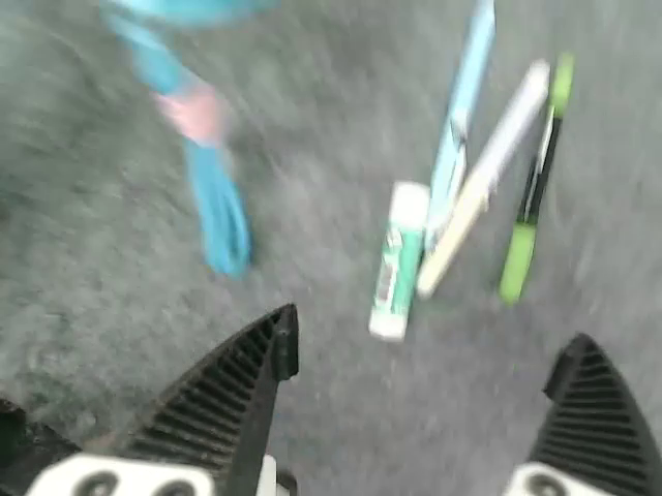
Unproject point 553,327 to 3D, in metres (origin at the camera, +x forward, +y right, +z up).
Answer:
(0.271, 0.124, -0.046)

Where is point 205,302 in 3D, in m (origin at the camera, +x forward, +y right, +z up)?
(0.250, -0.072, -0.029)

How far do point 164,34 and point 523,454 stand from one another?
0.31m

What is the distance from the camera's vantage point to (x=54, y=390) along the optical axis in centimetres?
24.7

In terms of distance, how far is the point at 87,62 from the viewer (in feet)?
0.78

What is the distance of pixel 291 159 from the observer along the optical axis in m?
0.25

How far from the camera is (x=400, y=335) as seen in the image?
0.25 metres

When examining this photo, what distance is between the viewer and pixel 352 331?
0.26 metres

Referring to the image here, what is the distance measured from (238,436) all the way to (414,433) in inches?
8.07

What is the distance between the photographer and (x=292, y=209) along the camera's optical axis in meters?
0.25

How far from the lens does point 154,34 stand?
0.24 m

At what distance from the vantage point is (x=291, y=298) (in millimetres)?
255

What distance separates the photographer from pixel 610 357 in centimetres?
27.7

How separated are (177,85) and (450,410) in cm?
23.3

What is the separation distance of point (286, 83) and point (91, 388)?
0.19 metres

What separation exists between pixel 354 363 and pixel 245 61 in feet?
0.57

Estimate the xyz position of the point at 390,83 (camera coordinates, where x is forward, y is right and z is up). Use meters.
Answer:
(0.253, 0.027, 0.090)

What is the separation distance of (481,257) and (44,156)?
0.24 meters
